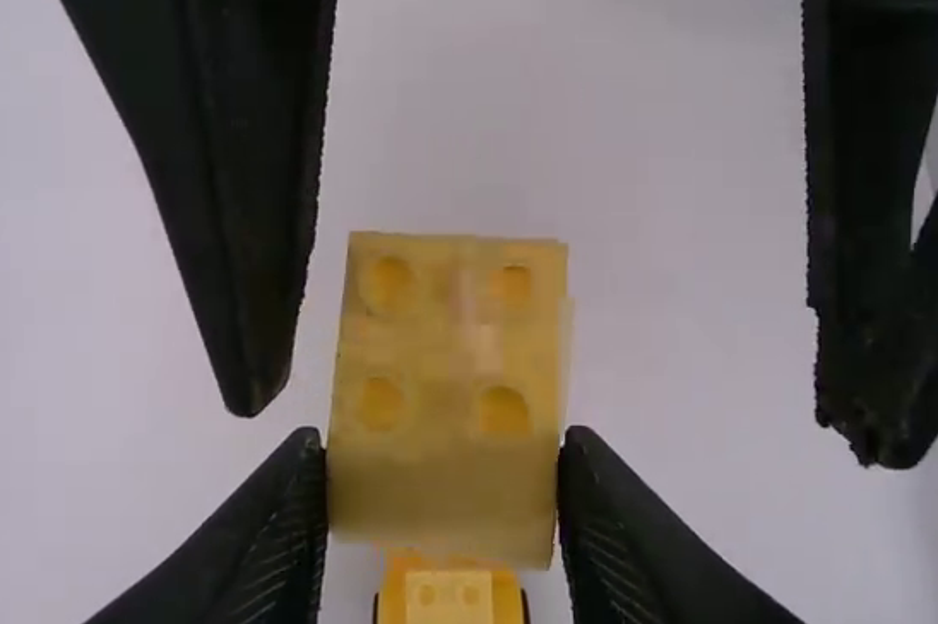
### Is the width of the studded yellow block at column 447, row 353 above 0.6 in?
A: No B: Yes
B

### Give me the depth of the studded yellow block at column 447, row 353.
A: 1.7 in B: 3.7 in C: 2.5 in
B

